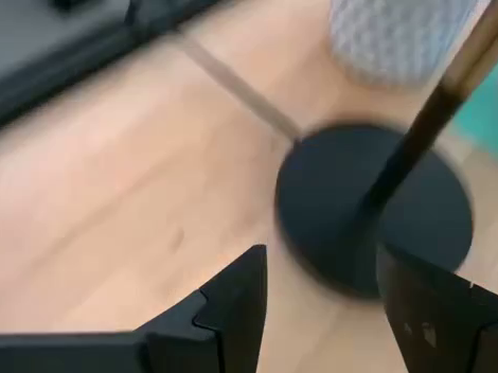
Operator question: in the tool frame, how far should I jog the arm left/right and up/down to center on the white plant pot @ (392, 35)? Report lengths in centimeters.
right 8.1 cm, up 8.5 cm

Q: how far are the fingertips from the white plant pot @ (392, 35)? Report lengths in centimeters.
approx 26.2 cm

